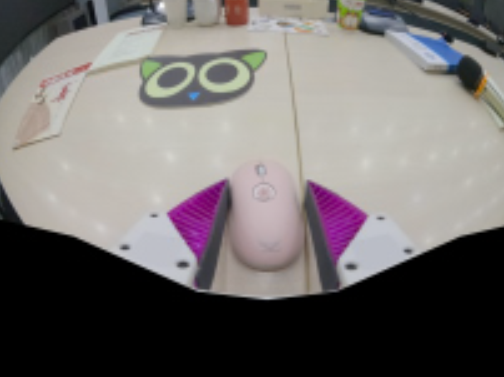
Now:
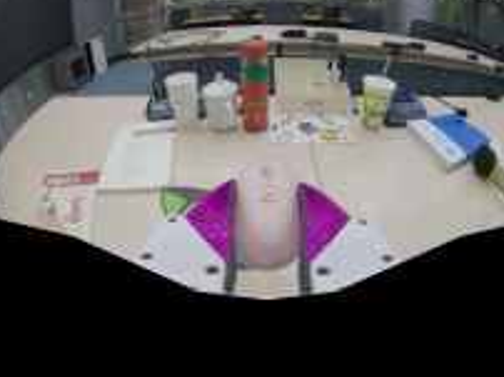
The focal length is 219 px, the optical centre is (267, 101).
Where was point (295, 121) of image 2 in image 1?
[274, 20]
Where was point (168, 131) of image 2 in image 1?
[158, 28]
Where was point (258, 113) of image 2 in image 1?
[238, 6]
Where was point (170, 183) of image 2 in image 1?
[151, 53]
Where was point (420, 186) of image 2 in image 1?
[394, 73]
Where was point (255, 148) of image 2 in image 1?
[233, 33]
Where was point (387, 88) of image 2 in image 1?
out of view
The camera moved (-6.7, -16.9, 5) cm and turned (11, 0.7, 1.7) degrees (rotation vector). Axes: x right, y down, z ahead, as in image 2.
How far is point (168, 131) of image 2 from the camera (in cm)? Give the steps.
Same point in image 1: (158, 28)
Lens distortion: too large to triangulate
Depth by eye ≈ 52.7 cm
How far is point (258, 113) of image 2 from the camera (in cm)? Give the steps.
Same point in image 1: (238, 6)
Lens distortion: too large to triangulate
Depth by eye ≈ 51.7 cm
